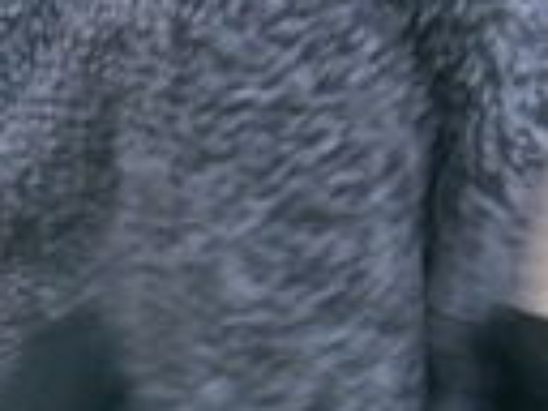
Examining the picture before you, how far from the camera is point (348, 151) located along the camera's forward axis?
0.327ft

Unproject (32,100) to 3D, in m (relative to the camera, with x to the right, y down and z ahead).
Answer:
(-0.032, -0.014, 0.124)

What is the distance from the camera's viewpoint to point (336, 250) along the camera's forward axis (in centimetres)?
9.6

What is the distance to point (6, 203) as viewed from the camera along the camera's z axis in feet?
0.38

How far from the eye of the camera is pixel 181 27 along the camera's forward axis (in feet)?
0.36

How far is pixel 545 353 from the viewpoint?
3.56 inches

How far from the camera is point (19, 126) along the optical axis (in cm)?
12.2

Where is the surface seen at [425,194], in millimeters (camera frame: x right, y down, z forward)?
(16, -1, 104)

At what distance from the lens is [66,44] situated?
12.3 centimetres

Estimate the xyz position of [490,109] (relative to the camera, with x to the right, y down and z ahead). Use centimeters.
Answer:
(2.3, -1.0, 10.3)

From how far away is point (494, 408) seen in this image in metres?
0.09

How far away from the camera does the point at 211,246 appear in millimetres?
97
